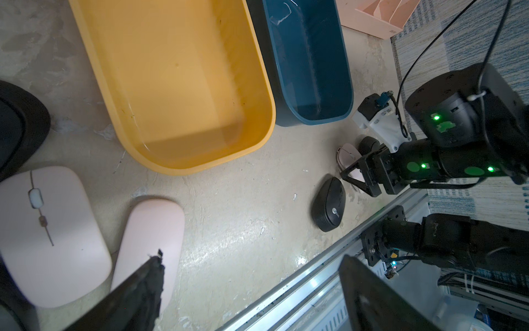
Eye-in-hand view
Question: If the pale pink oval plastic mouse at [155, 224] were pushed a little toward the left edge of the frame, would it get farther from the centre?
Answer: Yes.

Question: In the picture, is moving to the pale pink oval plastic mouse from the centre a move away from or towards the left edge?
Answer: Towards.

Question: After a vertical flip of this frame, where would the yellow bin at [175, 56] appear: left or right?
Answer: Left.

